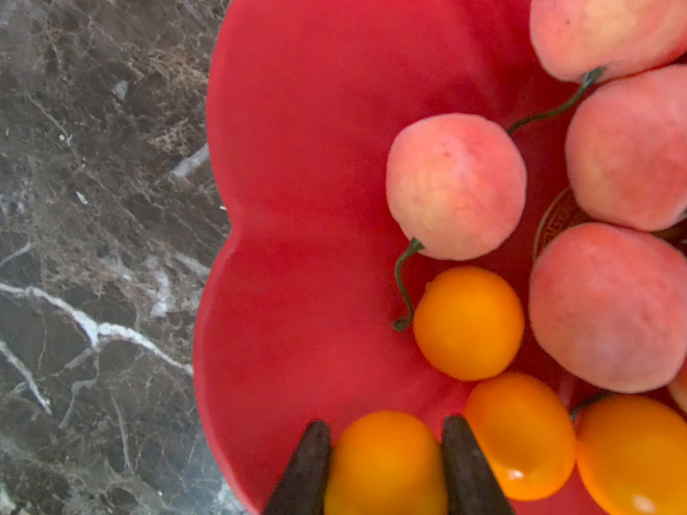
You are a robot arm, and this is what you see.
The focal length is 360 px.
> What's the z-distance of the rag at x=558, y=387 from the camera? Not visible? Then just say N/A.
N/A
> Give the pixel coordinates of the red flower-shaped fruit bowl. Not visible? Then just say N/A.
x=317, y=80
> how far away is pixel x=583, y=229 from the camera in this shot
88 millimeters.
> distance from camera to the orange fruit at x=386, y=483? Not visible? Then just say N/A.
81 millimeters.
